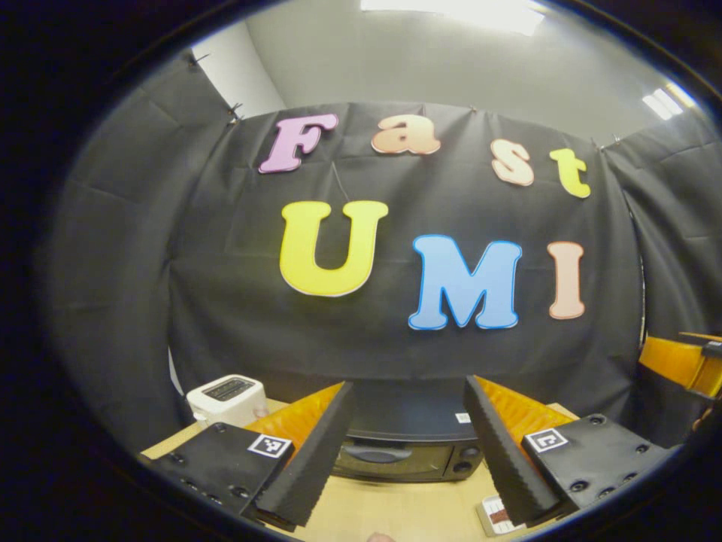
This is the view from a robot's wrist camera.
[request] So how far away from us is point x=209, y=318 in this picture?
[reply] 75.0 centimetres.
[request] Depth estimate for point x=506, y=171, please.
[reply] 68.6 centimetres.
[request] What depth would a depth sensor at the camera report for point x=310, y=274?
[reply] 72.8 centimetres.
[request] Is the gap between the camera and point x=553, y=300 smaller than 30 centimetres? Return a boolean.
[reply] False
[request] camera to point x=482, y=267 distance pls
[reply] 67.6 centimetres.
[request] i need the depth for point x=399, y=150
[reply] 75.4 centimetres.
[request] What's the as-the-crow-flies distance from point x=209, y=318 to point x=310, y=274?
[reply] 45.4 centimetres.
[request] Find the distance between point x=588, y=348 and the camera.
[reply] 55.2 centimetres.
